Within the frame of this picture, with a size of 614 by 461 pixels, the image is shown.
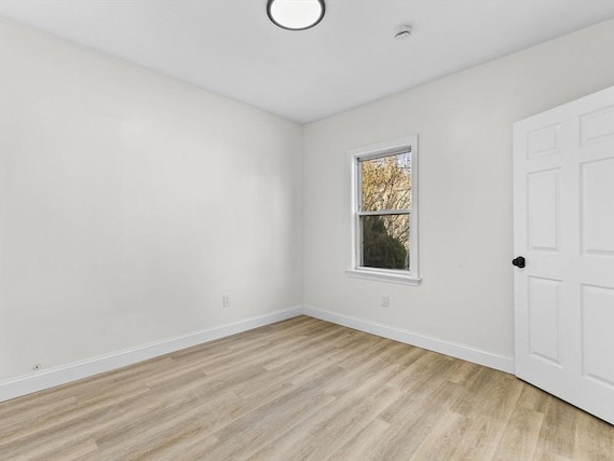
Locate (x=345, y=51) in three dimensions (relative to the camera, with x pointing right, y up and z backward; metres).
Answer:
(0.32, 1.50, -2.63)

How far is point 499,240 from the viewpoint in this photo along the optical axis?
2.77 m

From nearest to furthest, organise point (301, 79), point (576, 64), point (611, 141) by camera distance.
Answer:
point (611, 141) < point (576, 64) < point (301, 79)

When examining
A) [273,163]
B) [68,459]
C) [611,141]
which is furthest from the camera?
[273,163]

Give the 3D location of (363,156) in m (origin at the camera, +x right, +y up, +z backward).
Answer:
(0.68, 0.90, -3.83)

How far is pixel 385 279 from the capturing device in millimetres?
3536

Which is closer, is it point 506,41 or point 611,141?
point 611,141

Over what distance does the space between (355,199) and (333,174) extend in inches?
17.4

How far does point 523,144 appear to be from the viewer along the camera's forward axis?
2.50m

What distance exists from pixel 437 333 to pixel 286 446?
1969 mm

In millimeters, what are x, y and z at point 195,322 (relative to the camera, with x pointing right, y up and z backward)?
(-1156, -952, -3218)

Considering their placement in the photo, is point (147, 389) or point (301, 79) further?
point (301, 79)

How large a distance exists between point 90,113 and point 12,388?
83.8 inches

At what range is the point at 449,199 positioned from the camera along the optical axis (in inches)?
121

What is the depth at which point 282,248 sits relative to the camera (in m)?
4.13

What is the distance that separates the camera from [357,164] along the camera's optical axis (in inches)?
155

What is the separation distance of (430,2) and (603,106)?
129 cm

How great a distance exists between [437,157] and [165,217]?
2728 mm

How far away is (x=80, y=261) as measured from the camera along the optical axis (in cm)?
248

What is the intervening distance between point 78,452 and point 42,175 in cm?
190

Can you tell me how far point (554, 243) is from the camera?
90.8 inches

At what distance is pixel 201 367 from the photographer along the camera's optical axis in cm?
270

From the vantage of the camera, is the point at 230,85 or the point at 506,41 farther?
the point at 230,85
